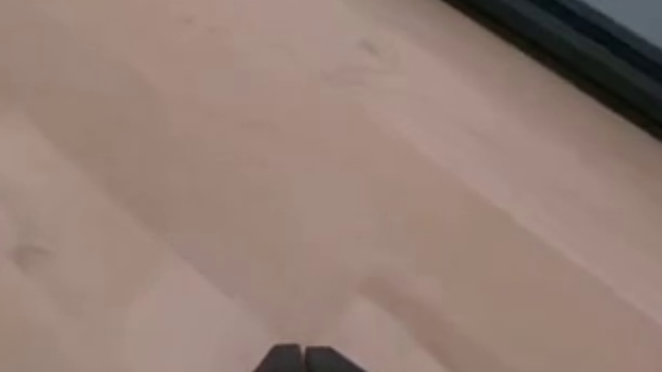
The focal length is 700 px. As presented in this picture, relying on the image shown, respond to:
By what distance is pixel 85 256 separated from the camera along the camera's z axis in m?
0.270

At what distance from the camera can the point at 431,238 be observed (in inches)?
10.93

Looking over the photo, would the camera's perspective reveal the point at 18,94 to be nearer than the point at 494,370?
No

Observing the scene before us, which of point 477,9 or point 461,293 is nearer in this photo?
point 461,293

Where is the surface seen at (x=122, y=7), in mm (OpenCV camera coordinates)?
(-96, -81, 318)

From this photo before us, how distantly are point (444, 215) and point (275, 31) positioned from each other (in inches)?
4.31

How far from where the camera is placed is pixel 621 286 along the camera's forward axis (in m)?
0.272

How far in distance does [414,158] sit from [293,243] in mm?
60

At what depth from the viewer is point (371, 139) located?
11.57 inches

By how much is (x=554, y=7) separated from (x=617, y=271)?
107mm

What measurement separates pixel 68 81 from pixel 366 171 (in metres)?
0.137

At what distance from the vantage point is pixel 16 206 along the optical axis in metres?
0.278

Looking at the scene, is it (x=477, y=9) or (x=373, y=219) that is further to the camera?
(x=477, y=9)

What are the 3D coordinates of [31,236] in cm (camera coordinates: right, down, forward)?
(-12.2, 2.0, 27.3)

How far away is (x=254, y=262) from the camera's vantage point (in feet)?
0.891

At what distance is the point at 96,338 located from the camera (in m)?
0.257

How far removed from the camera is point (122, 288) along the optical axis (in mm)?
265

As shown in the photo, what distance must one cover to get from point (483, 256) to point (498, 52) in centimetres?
9.0

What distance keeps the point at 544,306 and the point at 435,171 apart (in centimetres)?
6.6

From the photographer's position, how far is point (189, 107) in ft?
0.978

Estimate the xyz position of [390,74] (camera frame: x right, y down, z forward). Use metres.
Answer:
(0.024, -0.046, 0.306)
